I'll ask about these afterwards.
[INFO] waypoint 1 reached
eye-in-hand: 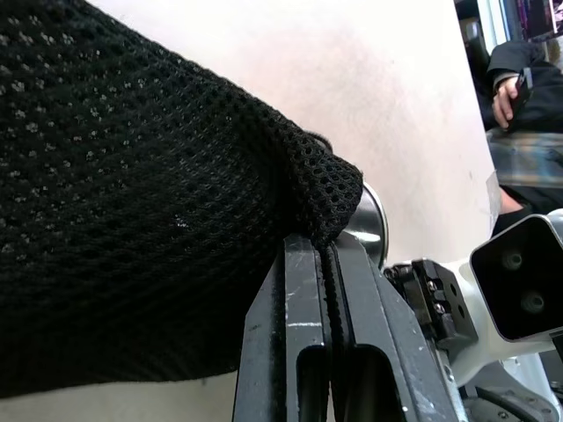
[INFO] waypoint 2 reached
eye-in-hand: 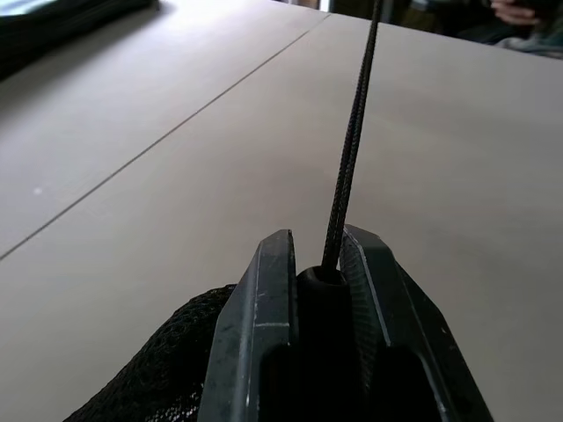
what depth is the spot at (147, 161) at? 0.226 metres.
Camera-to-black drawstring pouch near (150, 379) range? 0.076 metres.
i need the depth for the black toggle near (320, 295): 0.080 metres.
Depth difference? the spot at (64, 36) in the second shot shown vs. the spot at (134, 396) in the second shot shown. 0.262 metres.
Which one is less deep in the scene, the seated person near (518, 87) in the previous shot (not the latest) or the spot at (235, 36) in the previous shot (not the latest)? The spot at (235, 36) in the previous shot (not the latest).
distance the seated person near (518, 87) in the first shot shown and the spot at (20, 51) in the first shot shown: 0.973 metres.
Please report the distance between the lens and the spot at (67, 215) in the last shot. 0.188 metres.
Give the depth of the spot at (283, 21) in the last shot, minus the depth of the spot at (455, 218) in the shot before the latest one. 0.080 metres.
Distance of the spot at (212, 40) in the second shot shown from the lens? 0.393 metres.
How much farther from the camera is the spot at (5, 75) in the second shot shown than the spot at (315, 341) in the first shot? 0.226 metres.
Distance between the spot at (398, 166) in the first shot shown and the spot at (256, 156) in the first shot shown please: 0.216 metres.
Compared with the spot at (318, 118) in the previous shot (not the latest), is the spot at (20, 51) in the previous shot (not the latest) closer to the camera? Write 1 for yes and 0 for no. 1
